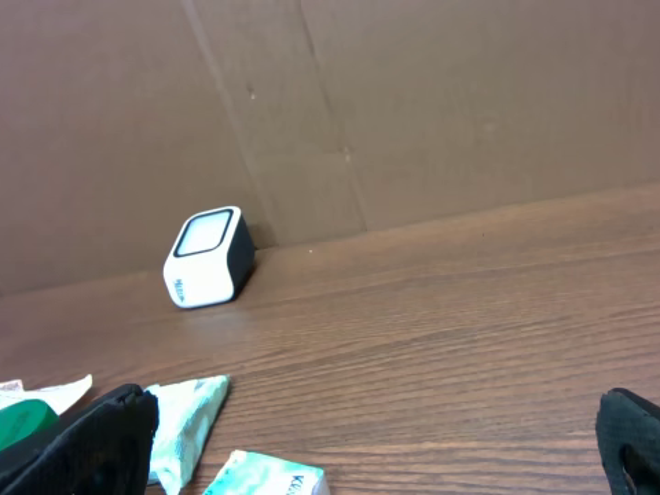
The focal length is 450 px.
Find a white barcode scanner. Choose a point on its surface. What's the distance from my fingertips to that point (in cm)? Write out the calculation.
Where the fingertips would meet: at (384, 409), depth ≈ 9.5 cm
White barcode scanner: at (211, 261), depth ≈ 54.9 cm
Forward = object depth − fingertip depth = 54.9 − 9.5 = 45.4 cm
Right of the fingertips ≈ -21.4 cm
Down from the fingertips ≈ -1.5 cm
Distance = √(forward² + right² + down²) = √(45.4² + (-21.4)² + (-1.5)²) = 50.2 cm
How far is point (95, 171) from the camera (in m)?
0.692
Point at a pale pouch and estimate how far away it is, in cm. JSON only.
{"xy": [189, 399], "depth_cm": 37.6}
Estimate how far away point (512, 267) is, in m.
0.472
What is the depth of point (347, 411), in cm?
34.9
